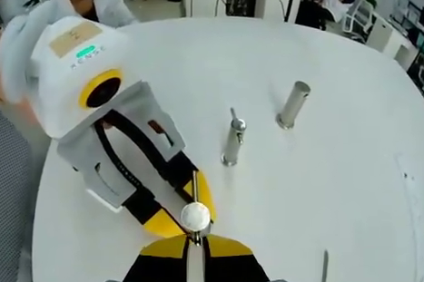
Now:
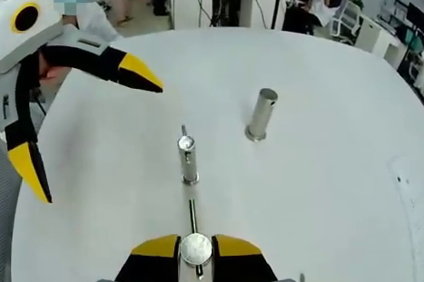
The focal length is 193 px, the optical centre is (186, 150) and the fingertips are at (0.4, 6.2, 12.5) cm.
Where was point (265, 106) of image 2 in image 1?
[298, 98]
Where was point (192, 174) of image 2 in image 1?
[231, 155]
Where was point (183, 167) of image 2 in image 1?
[227, 148]
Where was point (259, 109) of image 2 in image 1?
[292, 99]
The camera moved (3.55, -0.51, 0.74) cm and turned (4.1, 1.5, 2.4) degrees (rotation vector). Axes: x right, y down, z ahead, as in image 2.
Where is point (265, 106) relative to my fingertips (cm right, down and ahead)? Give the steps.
In image 1: (298, 98)
Lens distortion: too large to triangulate
Depth by eye: about 17.7 cm
Right of the camera: about 7.9 cm
Down from the camera: about -4.4 cm
Offset = (right, down, depth) - fingertips = (7.9, -4.4, 17.7) - (0.4, 6.2, 12.5) = (7.5, -10.6, 5.2) cm
Would the fingertips close on that exact spot? no
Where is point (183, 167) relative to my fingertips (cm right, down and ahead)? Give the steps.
In image 1: (227, 148)
Lens distortion: small
Corrected for the turn = (227, 148) rotated by (-4.1, -1.5, -2.4) degrees = (222, 160)
Shift in x = 222 - 183 = 39 px
Pixels from centre = 222 - 186 = 36 px
Depth = (focal length * move right - pixels from centre * move ahead) / shift = (193 * 3.55 - 36 * 0.74) / 39 = (685.15 - 26.64) / 39 = 658.51 / 39 = 16.9 cm
Right of the camera = (x - centre x) * depth / focal length = (183 - 186) * 16.9 / 193 = -0.3 cm
Down from the camera = (y - centre y) * depth / focal length = (167 - 150) * 16.9 / 193 = 1.5 cm
Offset = (right, down, depth) - fingertips = (-0.3, 1.5, 16.9) - (0.4, 6.2, 12.5) = (-0.7, -4.7, 4.4) cm
Would the fingertips close on that exact spot? no
